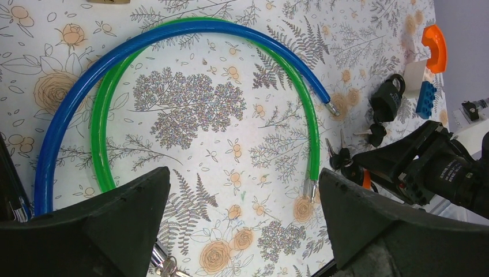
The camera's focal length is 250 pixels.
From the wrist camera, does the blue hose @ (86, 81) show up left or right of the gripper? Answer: Hmm, left.
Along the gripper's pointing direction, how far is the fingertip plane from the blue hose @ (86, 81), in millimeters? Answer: Approx. 97 millimeters.
